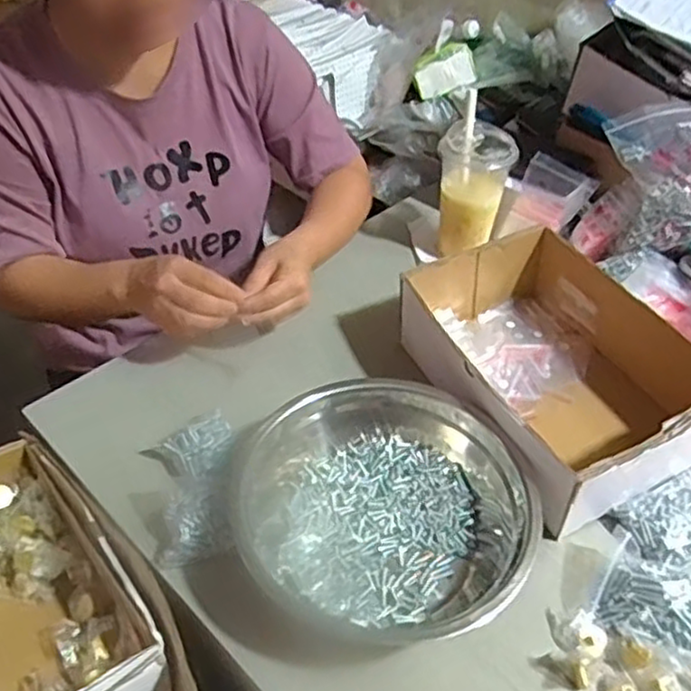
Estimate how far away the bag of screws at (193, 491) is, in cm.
64.5
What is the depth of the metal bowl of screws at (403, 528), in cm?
61.8
